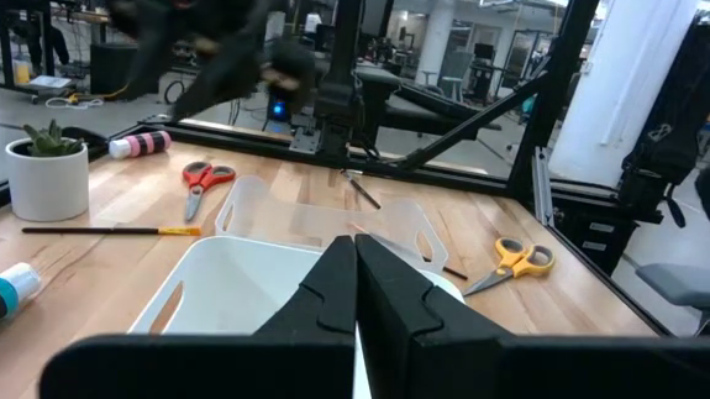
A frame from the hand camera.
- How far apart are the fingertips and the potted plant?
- Around 16.5in to the potted plant.
